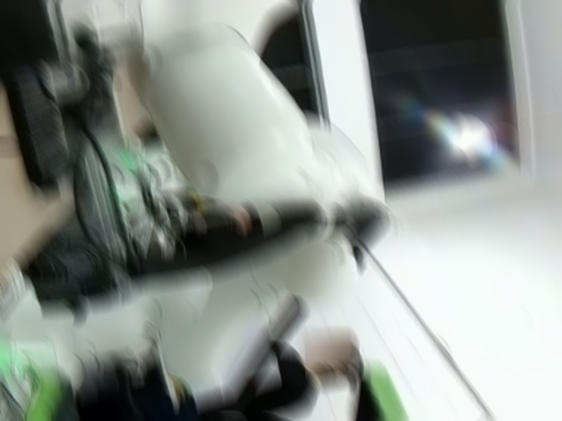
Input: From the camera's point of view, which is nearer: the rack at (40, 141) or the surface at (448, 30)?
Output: rack at (40, 141)
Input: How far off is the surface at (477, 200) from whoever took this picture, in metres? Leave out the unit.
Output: 5.49
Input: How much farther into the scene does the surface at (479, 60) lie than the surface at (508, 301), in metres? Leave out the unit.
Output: 1.52
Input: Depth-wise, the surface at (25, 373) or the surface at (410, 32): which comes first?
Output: surface at (25, 373)
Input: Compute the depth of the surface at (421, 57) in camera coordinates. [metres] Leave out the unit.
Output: 5.29
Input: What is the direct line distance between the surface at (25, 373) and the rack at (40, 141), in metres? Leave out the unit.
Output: 0.43
